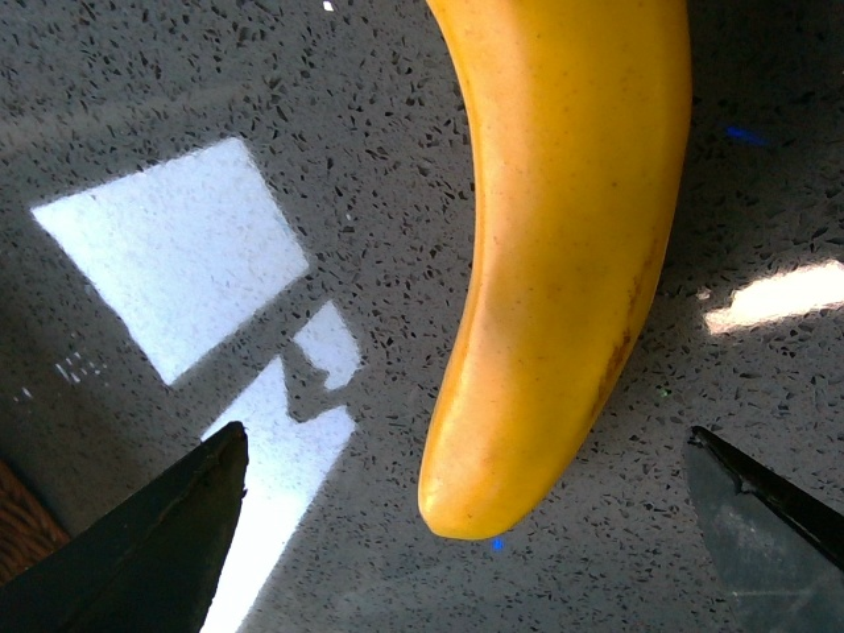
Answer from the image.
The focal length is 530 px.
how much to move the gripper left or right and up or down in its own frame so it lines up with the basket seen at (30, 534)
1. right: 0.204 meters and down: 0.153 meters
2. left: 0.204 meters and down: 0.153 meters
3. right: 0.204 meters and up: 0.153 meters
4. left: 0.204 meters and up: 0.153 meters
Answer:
2. left: 0.204 meters and down: 0.153 meters
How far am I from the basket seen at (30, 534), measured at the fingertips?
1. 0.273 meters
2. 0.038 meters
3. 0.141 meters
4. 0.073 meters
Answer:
1. 0.273 meters
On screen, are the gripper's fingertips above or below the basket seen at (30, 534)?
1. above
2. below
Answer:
1. above
